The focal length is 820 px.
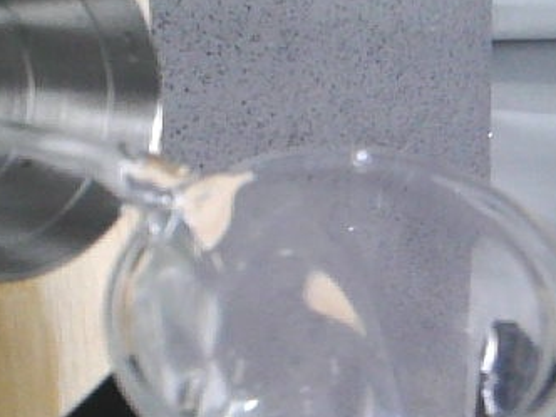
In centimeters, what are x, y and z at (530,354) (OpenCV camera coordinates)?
(3.2, 1.8, 10.2)

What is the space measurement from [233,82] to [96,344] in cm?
13.3

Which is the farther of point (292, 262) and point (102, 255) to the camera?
point (102, 255)

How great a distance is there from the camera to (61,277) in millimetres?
306

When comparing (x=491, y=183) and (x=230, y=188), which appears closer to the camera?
(x=230, y=188)

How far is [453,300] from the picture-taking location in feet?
0.381

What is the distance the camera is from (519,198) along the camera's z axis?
57.8 cm

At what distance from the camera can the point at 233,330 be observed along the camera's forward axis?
113mm

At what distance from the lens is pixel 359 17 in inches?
17.44

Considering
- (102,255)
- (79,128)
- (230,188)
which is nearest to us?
(230,188)

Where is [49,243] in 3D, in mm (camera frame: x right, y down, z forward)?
(-33, 5, 122)

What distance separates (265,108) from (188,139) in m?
0.051

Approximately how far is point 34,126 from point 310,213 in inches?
2.05

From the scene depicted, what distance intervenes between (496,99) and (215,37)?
0.915ft

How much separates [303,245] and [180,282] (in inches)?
0.68

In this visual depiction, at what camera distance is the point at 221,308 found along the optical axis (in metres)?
0.111

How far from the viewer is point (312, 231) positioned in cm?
10.9

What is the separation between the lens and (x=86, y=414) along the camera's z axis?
93 millimetres

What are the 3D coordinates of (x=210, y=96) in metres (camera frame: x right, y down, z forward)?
(-0.030, -0.051, 0.370)

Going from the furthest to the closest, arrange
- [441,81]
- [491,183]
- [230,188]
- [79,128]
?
1. [491,183]
2. [441,81]
3. [79,128]
4. [230,188]

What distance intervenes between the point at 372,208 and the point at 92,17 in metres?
0.052

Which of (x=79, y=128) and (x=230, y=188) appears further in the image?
(x=79, y=128)

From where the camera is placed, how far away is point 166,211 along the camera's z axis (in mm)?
102
